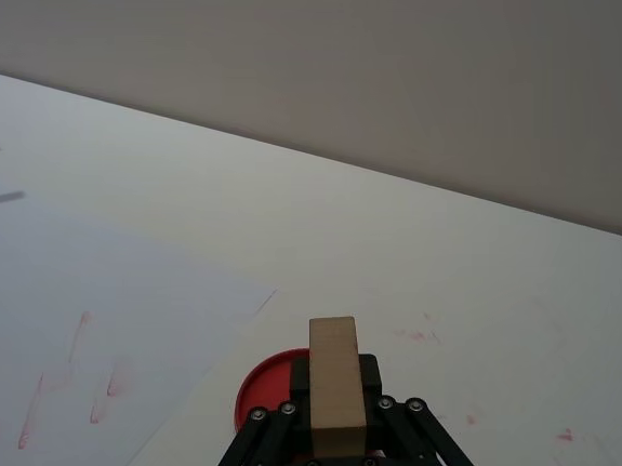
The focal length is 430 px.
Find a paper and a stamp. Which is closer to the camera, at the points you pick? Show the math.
Paper: pixel (97, 325), depth: about 21.4 cm
Stamp: pixel (334, 381), depth: about 14.6 cm
Comparison: 14.6 < 21.4
Answer: stamp
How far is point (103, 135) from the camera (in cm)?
38.6
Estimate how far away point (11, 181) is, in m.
0.312
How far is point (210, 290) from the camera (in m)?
0.244
